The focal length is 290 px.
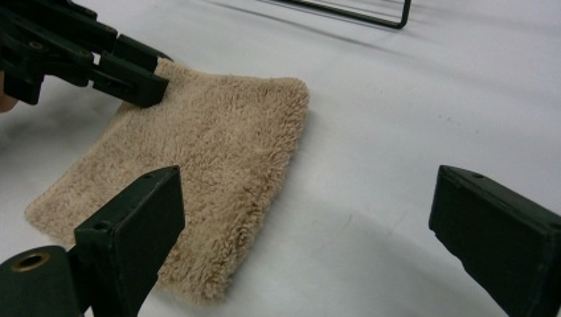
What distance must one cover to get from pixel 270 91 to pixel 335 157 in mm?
55

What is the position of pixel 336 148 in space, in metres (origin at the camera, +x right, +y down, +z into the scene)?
(0.032, -0.005, 0.164)

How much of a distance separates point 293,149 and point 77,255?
0.358ft

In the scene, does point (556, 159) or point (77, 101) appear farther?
point (77, 101)

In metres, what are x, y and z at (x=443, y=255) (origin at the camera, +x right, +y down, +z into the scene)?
(0.070, 0.042, 0.123)

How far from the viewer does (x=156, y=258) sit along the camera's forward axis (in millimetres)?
76

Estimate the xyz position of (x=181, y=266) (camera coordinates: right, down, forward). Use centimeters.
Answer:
(-4.6, 5.0, 13.3)

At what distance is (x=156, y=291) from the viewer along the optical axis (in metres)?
0.137

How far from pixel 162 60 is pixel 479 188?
20.8cm

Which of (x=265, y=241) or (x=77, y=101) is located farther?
(x=77, y=101)

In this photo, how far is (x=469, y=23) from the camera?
0.660ft

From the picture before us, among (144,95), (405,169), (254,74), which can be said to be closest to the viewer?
(405,169)

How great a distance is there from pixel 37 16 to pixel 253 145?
0.166 metres

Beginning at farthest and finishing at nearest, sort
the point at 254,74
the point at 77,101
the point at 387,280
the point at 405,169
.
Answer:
1. the point at 77,101
2. the point at 254,74
3. the point at 405,169
4. the point at 387,280

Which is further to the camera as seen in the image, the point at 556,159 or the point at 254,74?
the point at 254,74

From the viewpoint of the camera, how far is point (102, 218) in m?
0.064

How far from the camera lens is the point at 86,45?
0.202 m

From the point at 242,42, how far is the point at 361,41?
97mm

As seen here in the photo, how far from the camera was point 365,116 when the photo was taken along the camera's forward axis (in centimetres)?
17.2

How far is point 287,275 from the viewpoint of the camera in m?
0.131

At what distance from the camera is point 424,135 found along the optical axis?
15.7 cm

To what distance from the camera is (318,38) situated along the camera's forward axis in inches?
8.81

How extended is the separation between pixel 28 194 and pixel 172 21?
0.195 meters
